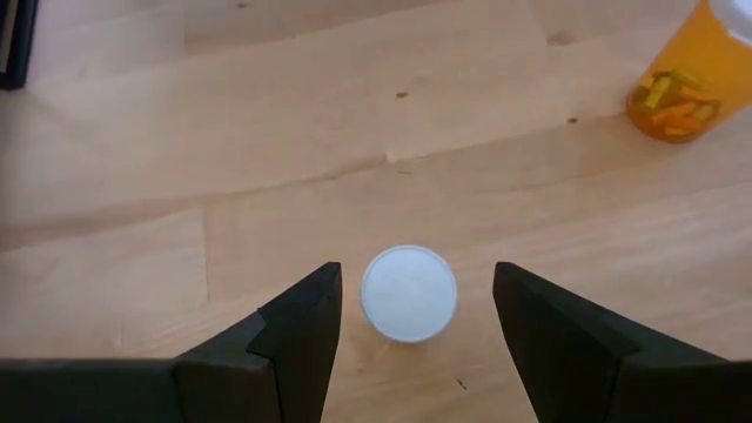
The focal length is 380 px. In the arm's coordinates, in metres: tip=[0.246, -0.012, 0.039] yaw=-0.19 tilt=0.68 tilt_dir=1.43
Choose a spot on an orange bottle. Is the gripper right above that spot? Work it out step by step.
Orange bottle: pixel (693, 89)
Spot straight below the gripper: (414, 281)
Offset right in the picture ≈ 0.114 m
Offset up in the picture ≈ 0.078 m
Picture right, in the arm's axes = (cos(yaw), sin(yaw)) = (cos(-0.19), sin(-0.19)) = (0.982, -0.189)
Picture up, in the arm's axes = (-sin(yaw), cos(yaw)) = (0.189, 0.982)
Move = offset right × picture right + offset up × picture up = 0.114 × (0.982, -0.189) + 0.078 × (0.189, 0.982) = (0.127, 0.055) m
Target = tip + move = (0.246, -0.012) + (0.127, 0.055) = (0.373, 0.043) m
Distance to move = √(0.127² + 0.055²) = 0.138 m
Lined up (within 0.02 m)? 0.138 ≥ 0.02, so no
